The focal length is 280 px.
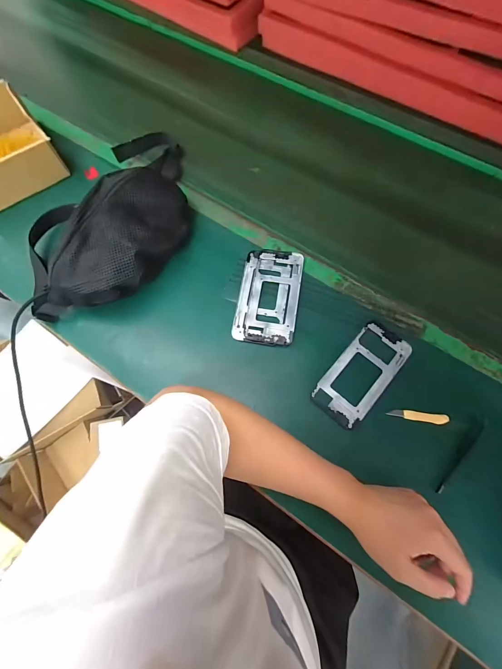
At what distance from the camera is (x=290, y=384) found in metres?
0.410

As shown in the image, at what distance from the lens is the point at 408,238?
0.527 m

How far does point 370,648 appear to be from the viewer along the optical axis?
79.0 centimetres

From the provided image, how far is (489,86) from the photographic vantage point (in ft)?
1.662

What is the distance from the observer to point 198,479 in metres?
0.199

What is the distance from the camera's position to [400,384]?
0.397m

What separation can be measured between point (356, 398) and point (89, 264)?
1.370 ft

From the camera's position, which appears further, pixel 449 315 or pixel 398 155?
pixel 398 155

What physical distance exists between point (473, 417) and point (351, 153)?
54.9cm

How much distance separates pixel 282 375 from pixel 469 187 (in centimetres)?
41.1

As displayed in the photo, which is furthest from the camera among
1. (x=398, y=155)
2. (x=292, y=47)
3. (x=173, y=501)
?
(x=292, y=47)

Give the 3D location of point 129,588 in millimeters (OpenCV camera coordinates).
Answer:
(-48, 100, 110)

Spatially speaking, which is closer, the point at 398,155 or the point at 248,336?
the point at 248,336

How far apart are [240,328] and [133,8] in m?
0.936

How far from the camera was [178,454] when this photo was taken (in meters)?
0.186

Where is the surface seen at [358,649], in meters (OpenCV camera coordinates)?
(0.304, 0.889, 0.789)

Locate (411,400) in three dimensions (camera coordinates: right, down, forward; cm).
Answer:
(22.7, 9.3, 39.4)

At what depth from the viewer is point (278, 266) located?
1.518 ft

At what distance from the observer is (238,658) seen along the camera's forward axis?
141 millimetres

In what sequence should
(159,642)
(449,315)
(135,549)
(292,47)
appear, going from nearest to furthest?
(159,642), (135,549), (449,315), (292,47)

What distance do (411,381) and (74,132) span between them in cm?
75.7

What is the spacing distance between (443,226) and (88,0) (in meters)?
1.041

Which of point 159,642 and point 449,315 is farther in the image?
point 449,315
